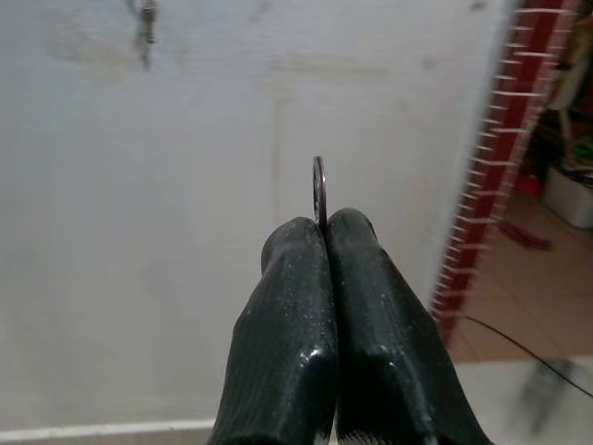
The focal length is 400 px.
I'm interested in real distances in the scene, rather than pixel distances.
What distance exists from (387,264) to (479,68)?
57.2 cm

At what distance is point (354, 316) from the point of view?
6.2 centimetres

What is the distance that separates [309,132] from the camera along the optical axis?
1.859 ft

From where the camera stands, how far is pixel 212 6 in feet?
1.563

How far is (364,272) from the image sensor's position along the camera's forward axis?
2.74 inches

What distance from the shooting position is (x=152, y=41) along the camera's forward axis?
0.488 m

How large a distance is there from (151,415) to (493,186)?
810 mm

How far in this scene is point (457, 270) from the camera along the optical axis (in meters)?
0.683

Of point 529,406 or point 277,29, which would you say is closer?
point 277,29

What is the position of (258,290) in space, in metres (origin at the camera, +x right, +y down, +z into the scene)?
(-0.007, 0.012, 0.069)

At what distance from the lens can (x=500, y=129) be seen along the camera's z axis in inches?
22.19

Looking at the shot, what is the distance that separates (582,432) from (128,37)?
49.33 inches

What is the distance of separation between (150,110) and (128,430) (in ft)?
2.305

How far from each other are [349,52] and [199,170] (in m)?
0.267

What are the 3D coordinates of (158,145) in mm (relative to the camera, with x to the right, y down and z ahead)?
(-196, -109, 553)

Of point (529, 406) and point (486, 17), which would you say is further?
point (529, 406)

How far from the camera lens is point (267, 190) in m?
0.601

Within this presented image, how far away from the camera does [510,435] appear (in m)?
0.938

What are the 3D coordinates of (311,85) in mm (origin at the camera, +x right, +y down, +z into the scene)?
(19, -188, 535)

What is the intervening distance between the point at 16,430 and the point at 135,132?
730 millimetres
